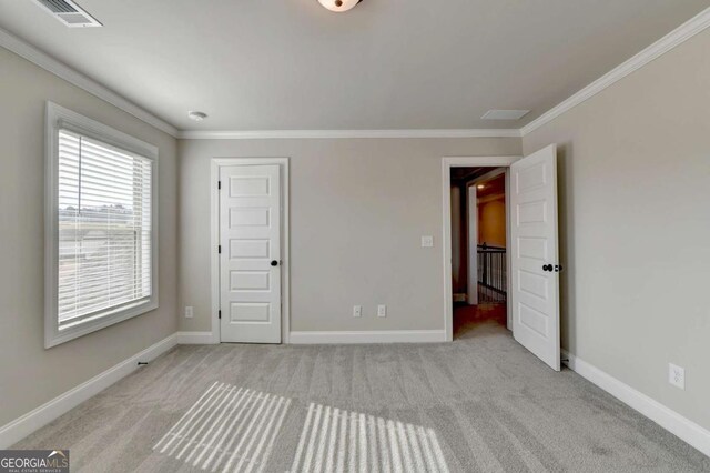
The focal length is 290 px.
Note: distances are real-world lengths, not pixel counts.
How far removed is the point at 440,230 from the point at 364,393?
2.02 m

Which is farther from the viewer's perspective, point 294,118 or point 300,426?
point 294,118

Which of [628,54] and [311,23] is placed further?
[628,54]

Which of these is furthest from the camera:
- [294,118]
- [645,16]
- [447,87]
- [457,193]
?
[457,193]

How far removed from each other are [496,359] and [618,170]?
2012 mm

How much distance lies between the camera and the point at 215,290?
11.3ft

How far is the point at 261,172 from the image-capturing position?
11.2ft

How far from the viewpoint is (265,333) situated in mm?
3412

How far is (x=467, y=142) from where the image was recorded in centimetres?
349

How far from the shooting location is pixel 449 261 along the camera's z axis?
3465 millimetres

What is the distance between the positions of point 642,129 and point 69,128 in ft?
13.8

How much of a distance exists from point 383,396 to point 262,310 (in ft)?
5.90

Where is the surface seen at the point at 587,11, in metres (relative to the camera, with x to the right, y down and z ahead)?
(1.30, -1.26, 1.60)

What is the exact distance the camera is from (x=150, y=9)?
1.57 metres

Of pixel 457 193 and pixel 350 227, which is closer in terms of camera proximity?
pixel 350 227

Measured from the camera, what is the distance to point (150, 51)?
1.94 metres

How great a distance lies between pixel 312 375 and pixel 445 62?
2.82 metres

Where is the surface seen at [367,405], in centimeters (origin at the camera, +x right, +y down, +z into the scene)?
(10, 129, 217)

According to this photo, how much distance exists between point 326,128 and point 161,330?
9.68 feet

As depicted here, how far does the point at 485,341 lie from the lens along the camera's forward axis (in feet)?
11.2

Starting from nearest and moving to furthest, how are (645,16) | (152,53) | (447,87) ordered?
1. (645,16)
2. (152,53)
3. (447,87)

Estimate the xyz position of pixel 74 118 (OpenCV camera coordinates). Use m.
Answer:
(-2.13, -0.90, 2.17)

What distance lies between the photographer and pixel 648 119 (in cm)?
201
